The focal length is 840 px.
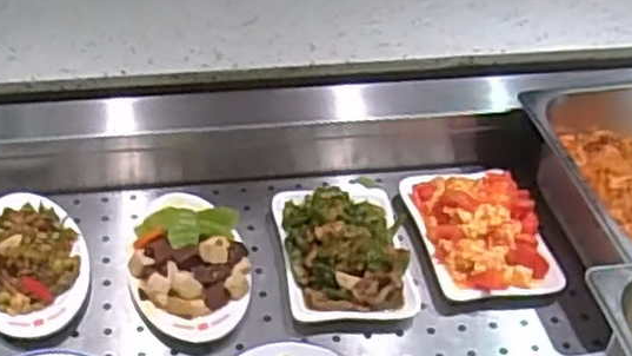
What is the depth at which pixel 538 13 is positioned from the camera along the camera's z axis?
1015 mm

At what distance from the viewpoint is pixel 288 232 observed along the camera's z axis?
2.700 ft

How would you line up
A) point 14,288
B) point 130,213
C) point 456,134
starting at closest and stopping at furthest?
point 14,288 < point 130,213 < point 456,134

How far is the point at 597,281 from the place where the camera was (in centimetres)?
67.9

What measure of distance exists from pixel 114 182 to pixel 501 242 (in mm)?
406

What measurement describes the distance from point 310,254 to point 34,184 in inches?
12.64

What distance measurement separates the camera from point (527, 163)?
931 mm

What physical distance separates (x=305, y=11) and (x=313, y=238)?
315 mm

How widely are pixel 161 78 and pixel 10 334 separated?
32.2 cm

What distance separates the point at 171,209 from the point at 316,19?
0.988 ft

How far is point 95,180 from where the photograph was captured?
2.920 feet

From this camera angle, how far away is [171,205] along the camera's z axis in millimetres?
831

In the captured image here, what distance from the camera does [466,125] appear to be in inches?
37.41

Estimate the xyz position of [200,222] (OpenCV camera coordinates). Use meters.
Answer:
(-0.114, 0.044, 0.811)

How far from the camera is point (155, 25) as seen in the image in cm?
95.6

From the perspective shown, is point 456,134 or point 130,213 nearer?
point 130,213

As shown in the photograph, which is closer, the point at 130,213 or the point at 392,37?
the point at 130,213

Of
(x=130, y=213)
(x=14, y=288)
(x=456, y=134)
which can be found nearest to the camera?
(x=14, y=288)

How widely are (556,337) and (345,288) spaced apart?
0.663 ft

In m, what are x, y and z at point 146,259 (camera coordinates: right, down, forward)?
(-0.161, 0.077, 0.778)

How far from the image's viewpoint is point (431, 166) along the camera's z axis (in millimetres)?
959

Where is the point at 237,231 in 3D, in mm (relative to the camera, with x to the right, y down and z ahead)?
(-79, 54, 826)

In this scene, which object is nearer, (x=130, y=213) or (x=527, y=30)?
(x=130, y=213)
